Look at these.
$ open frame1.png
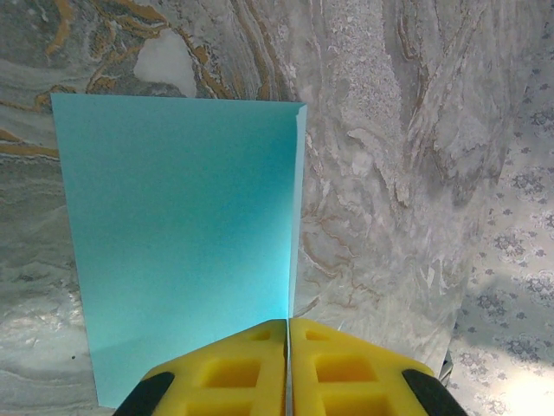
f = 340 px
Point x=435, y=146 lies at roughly 29.5 cm from the camera.
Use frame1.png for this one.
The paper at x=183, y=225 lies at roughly 11.7 cm from the camera.
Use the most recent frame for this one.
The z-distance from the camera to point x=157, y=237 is 11.4 cm.
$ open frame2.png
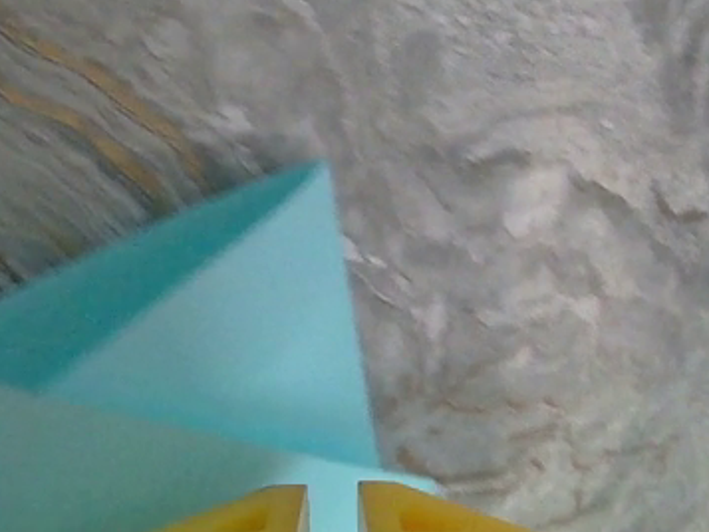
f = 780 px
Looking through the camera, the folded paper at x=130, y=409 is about 10.7 cm away.
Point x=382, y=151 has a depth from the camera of 13.7 cm.
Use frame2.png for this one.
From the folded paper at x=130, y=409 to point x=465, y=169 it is 8.0 cm.
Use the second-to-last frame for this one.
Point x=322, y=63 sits 15.7 cm from the camera.
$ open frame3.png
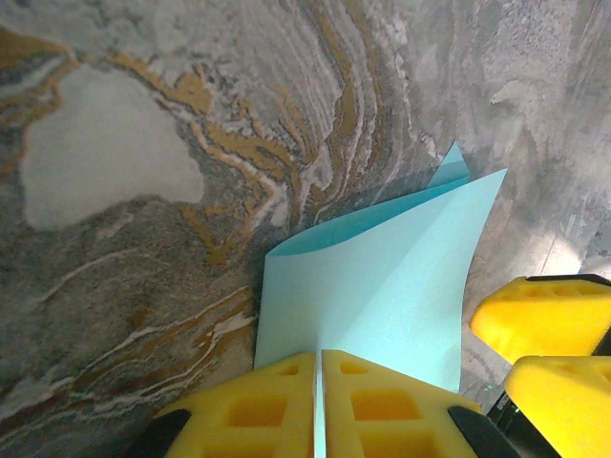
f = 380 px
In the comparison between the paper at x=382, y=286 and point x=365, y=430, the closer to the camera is point x=365, y=430.
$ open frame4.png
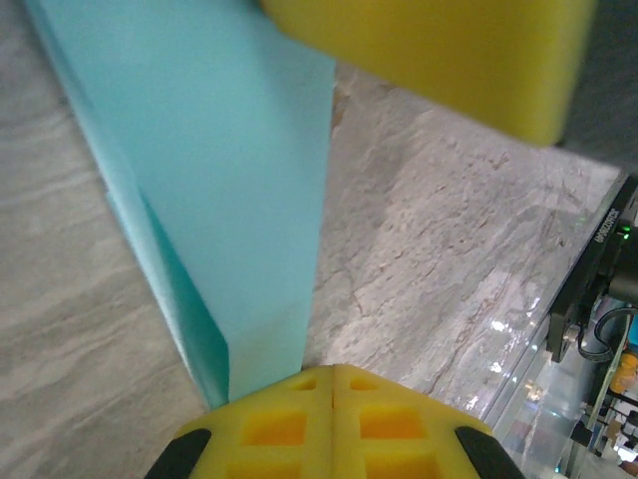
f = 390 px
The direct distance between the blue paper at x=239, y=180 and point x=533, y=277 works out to 19.8 cm.
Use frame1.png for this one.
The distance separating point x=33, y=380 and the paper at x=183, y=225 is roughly 6.1 cm.
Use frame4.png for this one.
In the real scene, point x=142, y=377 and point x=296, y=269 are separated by 3.3 cm, point to point.
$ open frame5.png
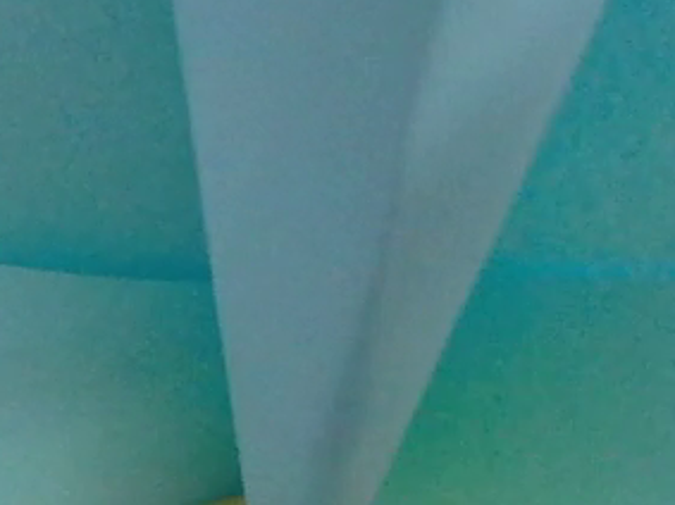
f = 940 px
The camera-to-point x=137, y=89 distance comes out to 6.5 cm.
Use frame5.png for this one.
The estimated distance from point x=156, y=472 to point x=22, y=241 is 2.7 cm.
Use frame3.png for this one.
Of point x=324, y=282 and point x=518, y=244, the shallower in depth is point x=324, y=282.
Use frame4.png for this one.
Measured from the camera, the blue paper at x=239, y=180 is 6.4 cm away.
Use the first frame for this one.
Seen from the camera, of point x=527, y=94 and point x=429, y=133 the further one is point x=527, y=94.
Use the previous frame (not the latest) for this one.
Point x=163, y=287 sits 6.0 cm from the camera.
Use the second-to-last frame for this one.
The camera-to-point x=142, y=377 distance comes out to 6.2 cm.
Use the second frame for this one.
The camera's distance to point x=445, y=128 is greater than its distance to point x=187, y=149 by 3.7 cm.
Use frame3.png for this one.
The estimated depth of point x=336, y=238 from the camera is 8.1 cm.
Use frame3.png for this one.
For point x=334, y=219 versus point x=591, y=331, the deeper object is point x=591, y=331.
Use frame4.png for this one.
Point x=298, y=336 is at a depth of 8.4 cm.
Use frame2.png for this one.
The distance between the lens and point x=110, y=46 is 9.8 cm.
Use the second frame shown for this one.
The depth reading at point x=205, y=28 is 10.7 cm.
